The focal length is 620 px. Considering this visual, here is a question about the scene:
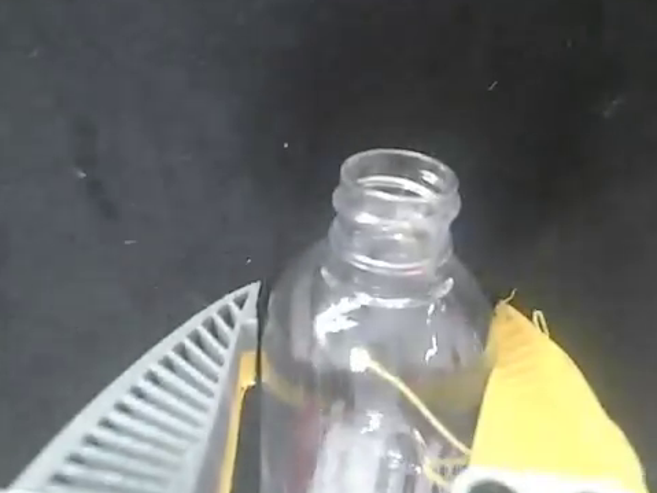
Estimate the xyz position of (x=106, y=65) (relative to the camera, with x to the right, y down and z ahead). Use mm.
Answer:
(-46, -38, 129)

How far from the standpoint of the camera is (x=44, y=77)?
0.131 meters

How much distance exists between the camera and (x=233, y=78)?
131 millimetres

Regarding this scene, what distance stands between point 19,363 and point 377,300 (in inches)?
4.24

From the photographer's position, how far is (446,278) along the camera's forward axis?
0.368 ft

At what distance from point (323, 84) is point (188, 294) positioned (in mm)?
62

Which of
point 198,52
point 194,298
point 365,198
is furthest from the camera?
point 194,298

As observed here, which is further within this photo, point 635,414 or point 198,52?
point 635,414

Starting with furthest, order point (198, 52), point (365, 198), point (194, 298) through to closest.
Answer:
1. point (194, 298)
2. point (198, 52)
3. point (365, 198)

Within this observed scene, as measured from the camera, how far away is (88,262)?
0.152 meters

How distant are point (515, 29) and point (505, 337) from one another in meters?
0.063

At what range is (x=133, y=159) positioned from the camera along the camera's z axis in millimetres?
140

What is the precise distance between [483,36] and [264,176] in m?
0.056

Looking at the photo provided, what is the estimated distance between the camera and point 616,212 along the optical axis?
14.6 cm

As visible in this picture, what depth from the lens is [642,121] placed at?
0.446ft

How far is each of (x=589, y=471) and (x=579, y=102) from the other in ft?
0.269

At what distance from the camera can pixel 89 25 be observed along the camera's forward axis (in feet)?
0.411

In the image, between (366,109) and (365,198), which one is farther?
(366,109)

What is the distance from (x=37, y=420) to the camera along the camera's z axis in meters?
0.176

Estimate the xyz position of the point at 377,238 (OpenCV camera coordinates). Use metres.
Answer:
(0.009, -0.001, 0.107)

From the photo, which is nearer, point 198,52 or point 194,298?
point 198,52

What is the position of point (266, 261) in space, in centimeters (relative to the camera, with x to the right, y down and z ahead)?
(-1.5, 0.4, 15.2)

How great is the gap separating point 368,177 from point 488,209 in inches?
1.94
